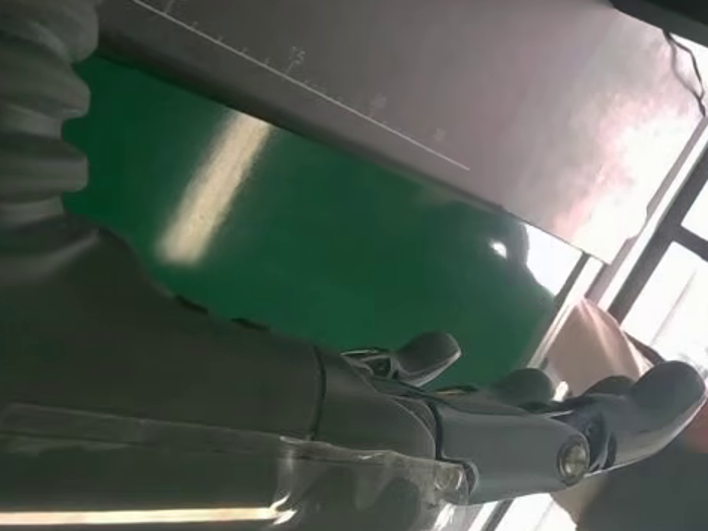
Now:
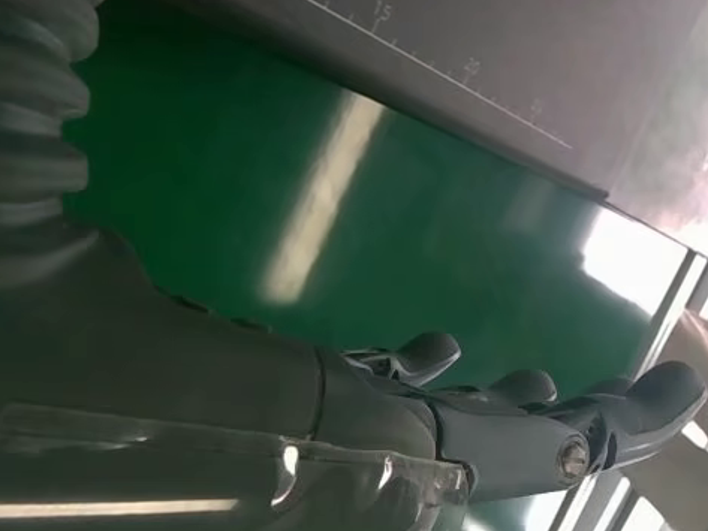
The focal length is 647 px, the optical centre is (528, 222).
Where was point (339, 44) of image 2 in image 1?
[253, 84]
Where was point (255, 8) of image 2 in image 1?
[176, 55]
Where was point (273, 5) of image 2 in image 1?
[193, 52]
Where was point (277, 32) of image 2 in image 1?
[196, 74]
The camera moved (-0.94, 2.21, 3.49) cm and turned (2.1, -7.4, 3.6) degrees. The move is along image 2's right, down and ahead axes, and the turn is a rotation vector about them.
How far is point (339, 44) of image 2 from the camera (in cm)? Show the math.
In image 1: (253, 84)
Lens distortion: small
With the camera's turn undone = (253, 84) rotated by (-2.1, 7.4, -3.6) degrees = (342, 128)
Shift in y = 128 - 44 = 84 px
Pixels from centre = 128 - 222 = -94 px
Depth = (focal length * move down - pixels from centre * move ahead) / shift = (647 * 2.21 - (-94) * 3.49) / 84 = (1429.87 - (-328.06)) / 84 = 1757.93 / 84 = 20.9 cm
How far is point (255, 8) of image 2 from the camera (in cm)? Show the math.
In image 1: (176, 55)
Lens distortion: small
With the camera's turn undone = (176, 55) rotated by (-2.1, 7.4, -3.6) degrees = (272, 107)
Shift in y = 107 - 8 = 99 px
Pixels from centre = 107 - 222 = -115 px
Depth = (focal length * move down - pixels from centre * move ahead) / shift = (647 * 2.21 - (-115) * 3.49) / 99 = (1429.87 - (-401.35)) / 99 = 1831.22 / 99 = 18.5 cm
